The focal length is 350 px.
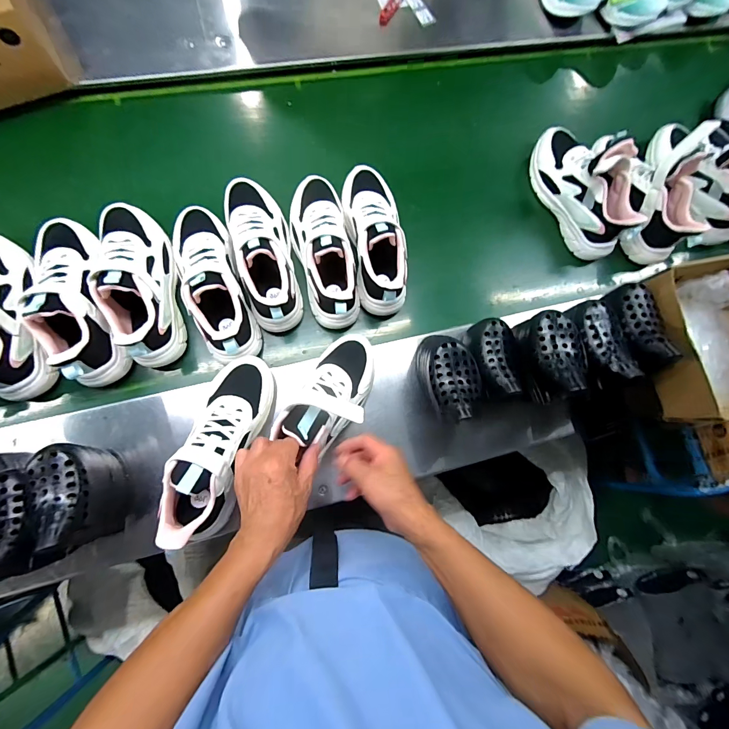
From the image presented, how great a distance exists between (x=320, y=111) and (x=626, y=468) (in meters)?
1.572

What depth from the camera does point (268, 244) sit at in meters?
0.525

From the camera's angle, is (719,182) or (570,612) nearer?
(719,182)

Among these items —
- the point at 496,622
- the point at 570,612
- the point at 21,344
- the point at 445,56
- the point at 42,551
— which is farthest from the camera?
the point at 570,612

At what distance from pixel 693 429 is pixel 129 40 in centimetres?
141.6

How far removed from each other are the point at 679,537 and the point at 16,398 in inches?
77.91

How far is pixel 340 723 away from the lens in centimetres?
20.7

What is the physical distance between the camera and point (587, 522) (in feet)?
2.933

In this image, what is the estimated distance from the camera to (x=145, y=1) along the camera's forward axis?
63.1 cm

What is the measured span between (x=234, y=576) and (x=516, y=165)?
33.81 inches

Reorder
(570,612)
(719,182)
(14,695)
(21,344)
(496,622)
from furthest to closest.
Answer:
(14,695) → (570,612) → (719,182) → (21,344) → (496,622)

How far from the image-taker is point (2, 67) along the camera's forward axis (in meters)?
0.537

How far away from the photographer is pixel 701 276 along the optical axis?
65.1 cm

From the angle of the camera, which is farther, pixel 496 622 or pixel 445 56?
pixel 445 56

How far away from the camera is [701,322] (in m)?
0.648

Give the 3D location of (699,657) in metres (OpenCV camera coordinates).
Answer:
(1.000, 0.875, 1.038)

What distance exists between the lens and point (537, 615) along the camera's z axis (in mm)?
333

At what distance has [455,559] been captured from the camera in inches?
14.52

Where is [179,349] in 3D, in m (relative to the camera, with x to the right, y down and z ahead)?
(-0.304, -0.024, 0.572)

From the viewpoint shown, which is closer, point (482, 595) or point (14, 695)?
point (482, 595)

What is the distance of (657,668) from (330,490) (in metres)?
1.288

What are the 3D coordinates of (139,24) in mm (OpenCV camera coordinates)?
(-410, -621, 635)

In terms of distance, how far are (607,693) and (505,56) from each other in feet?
3.485
